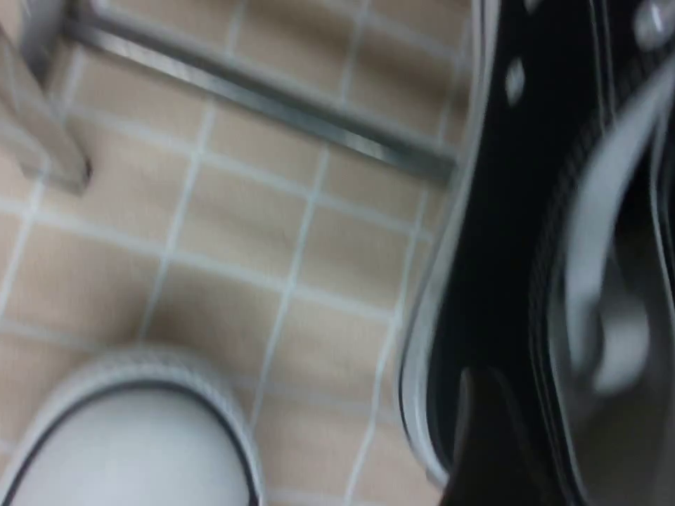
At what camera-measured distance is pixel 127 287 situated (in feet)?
0.792

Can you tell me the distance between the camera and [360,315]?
10.53 inches

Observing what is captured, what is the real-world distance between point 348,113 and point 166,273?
0.327ft

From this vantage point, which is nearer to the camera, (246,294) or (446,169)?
(246,294)

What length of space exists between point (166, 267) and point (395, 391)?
0.352 feet

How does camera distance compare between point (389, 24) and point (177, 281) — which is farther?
point (389, 24)

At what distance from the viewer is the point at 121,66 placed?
0.245m

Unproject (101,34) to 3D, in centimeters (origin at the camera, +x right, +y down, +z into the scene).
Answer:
(-8.7, -8.1, 24.2)

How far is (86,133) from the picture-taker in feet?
0.786

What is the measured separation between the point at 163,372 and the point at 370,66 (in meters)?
0.155

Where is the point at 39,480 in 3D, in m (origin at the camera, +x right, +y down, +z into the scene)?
(-0.087, 0.066, 0.189)

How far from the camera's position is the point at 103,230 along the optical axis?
0.788 feet

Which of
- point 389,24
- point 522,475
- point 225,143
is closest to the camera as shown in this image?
point 522,475

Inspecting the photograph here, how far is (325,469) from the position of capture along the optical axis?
259mm

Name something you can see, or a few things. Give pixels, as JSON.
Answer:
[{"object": "shoe", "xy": [519, 246]}]

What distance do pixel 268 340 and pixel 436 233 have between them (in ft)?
0.288

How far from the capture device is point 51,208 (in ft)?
0.773

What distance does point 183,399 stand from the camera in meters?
0.198
